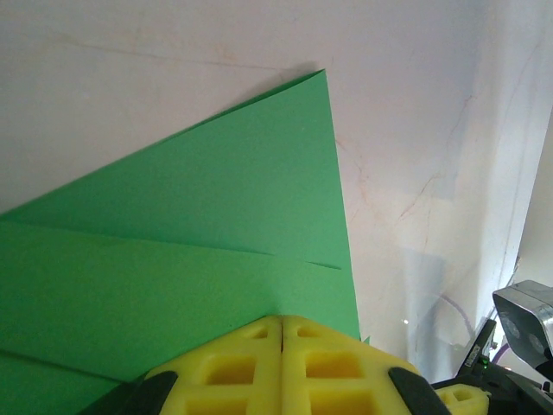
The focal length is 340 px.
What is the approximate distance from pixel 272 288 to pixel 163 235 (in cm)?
3.6

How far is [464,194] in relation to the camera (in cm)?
21.8

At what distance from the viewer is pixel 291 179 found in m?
0.087

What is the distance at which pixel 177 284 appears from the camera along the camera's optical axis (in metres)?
0.068

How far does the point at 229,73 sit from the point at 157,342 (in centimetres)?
5.5

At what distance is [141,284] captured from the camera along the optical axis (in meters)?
0.062

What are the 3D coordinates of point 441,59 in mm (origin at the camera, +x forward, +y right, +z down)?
(142, 69, -62)

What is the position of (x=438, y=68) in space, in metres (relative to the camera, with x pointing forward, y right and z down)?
(0.143, 0.068, -0.059)

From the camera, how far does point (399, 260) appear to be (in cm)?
15.7

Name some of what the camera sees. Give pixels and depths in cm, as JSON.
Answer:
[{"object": "paper plane", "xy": [216, 215], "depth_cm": 7.1}]

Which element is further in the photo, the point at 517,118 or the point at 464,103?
the point at 517,118

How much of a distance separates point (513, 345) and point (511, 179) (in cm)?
19.9

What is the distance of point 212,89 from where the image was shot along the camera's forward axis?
64 millimetres

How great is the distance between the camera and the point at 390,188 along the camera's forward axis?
13.3 cm

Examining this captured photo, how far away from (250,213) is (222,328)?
2.8cm

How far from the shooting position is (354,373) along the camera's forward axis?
7.0cm

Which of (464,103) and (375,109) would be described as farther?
(464,103)

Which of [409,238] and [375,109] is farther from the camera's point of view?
[409,238]
